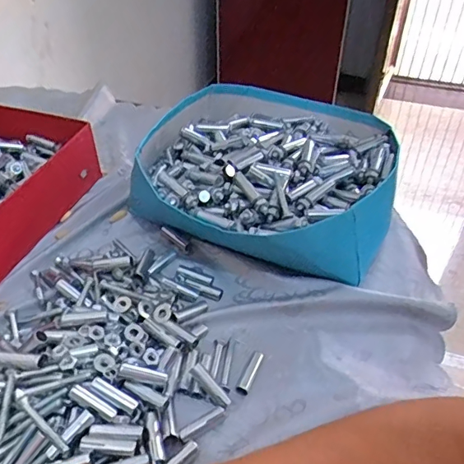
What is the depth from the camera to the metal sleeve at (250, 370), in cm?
41.0
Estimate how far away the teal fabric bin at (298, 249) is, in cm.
56.2
